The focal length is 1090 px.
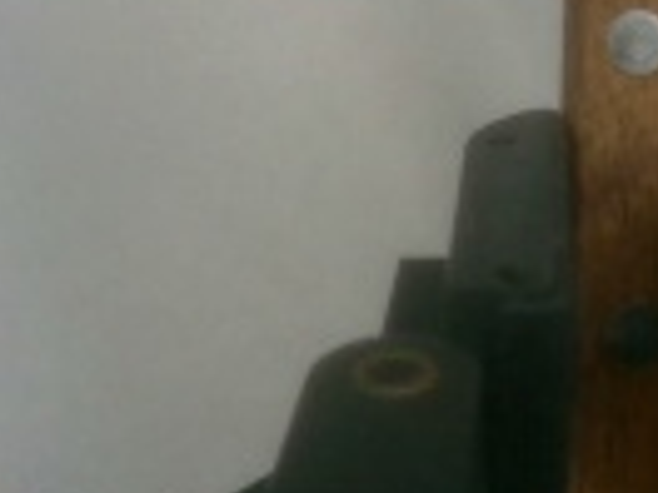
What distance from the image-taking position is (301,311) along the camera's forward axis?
0.577 feet

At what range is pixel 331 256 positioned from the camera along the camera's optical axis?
6.94 inches

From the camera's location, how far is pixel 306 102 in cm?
18.2

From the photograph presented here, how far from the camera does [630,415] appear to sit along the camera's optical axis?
85 millimetres

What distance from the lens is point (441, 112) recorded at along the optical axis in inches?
6.92

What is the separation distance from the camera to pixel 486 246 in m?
0.07

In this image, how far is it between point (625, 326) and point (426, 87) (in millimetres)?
98

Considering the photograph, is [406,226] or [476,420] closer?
[476,420]

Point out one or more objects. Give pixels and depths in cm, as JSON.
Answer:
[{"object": "handle", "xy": [635, 146], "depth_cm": 8.4}]

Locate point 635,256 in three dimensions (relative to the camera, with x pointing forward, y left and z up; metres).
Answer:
(0.084, -0.024, -0.001)

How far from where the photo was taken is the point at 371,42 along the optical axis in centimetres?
18.1

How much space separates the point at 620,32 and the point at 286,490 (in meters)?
0.05

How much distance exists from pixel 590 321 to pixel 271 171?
10.2 centimetres

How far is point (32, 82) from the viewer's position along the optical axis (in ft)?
0.64

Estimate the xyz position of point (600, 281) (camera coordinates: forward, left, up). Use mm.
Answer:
(85, -22, -3)

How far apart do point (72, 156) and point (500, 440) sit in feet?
0.44

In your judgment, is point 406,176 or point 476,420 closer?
point 476,420
